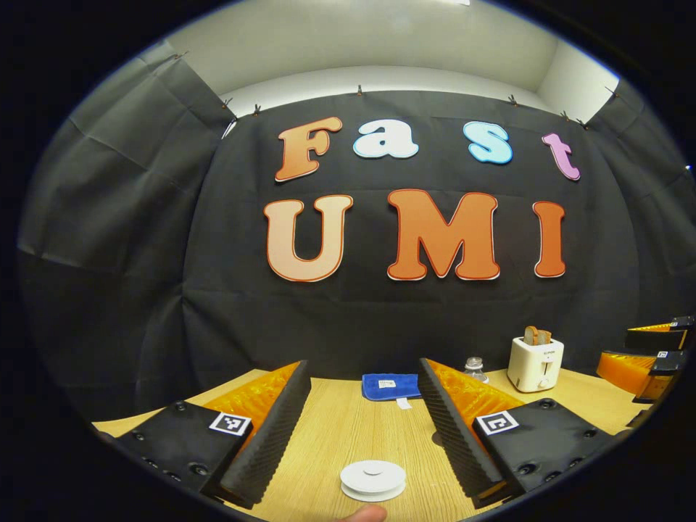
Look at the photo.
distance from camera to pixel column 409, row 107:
0.713 m
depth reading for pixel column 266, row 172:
0.782 m
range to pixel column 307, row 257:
0.707 m
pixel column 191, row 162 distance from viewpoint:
0.686 m
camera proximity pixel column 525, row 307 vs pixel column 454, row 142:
pixel column 525, row 307
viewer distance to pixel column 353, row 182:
0.714 m
